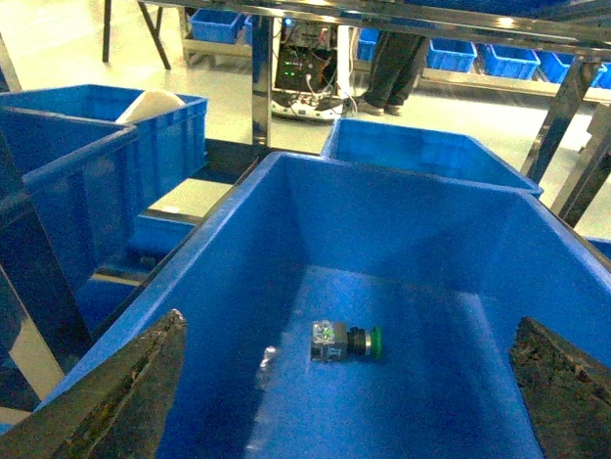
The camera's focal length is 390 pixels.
How far back from the lens is the point at (35, 331)?
Answer:
Approximately 285 millimeters
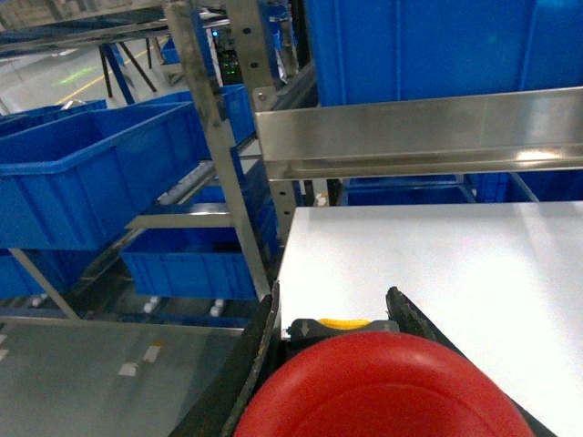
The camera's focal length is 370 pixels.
How far back from the lens is the point at (257, 217)?
Answer:
Approximately 796 millimeters
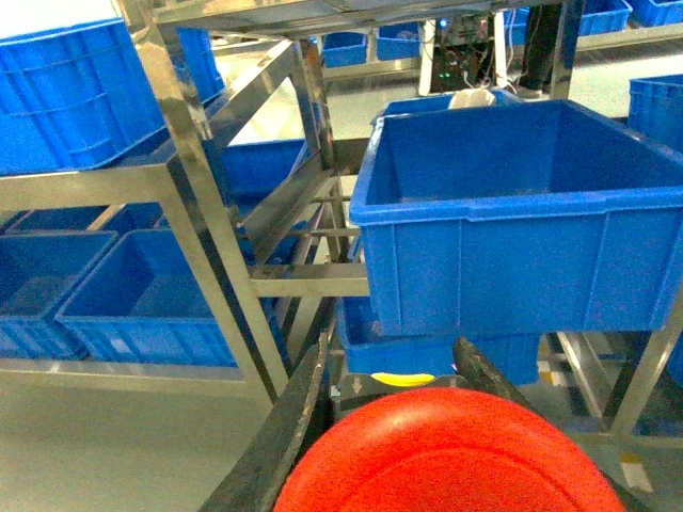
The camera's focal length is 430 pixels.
How far back from the lens is the point at (526, 427)?
Answer:
Approximately 68 millimeters
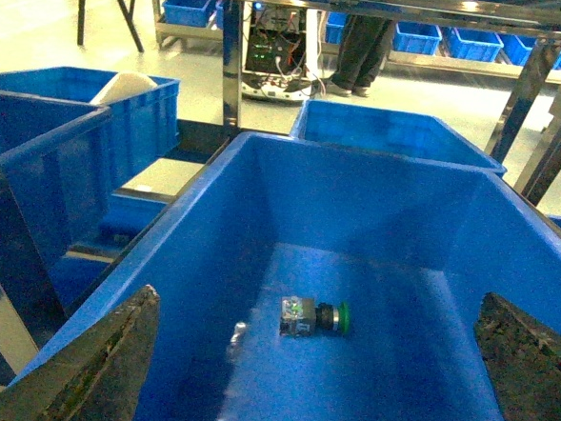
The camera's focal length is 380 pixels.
How far back from the lens is the point at (230, 23)?
Answer:
Approximately 839 millimeters
